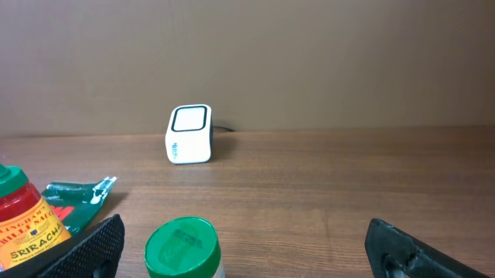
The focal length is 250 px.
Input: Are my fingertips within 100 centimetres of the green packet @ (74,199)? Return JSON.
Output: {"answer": true}
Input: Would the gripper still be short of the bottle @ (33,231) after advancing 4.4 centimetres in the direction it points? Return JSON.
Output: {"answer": true}
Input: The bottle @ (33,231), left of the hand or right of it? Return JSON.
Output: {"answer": "left"}
